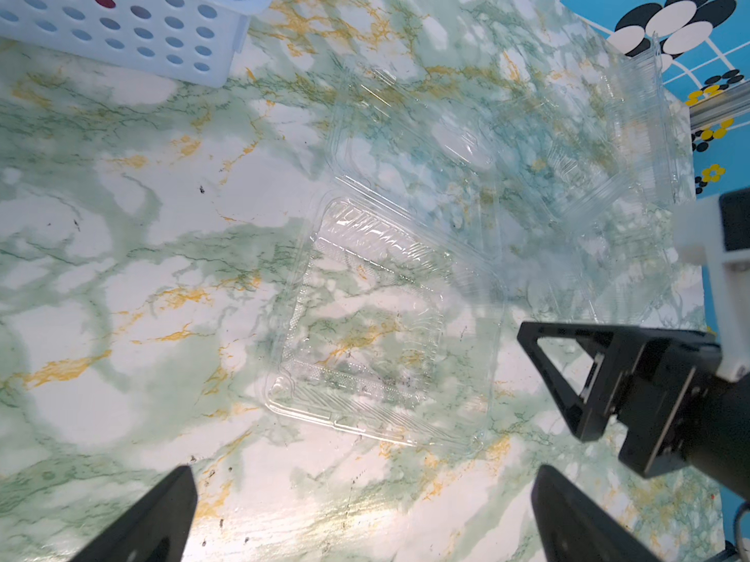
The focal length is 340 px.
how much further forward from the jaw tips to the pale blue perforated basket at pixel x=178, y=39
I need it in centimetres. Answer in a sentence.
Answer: Depth-wise, along the approach, the pale blue perforated basket at pixel x=178, y=39 lies in front of the fingers by 16.6 cm.
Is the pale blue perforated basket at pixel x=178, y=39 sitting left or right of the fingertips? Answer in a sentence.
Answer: With the gripper as reference, the pale blue perforated basket at pixel x=178, y=39 sits to the left.
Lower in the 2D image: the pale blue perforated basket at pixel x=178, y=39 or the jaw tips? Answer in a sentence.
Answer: In the 2D image, the jaw tips appear lower than the pale blue perforated basket at pixel x=178, y=39.
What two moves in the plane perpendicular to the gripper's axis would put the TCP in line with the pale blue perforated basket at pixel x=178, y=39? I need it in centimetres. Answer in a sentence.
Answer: The alignment correction needed for the pale blue perforated basket at pixel x=178, y=39 in the end effector's frame is 9.9 cm to the left and 11.7 cm up.
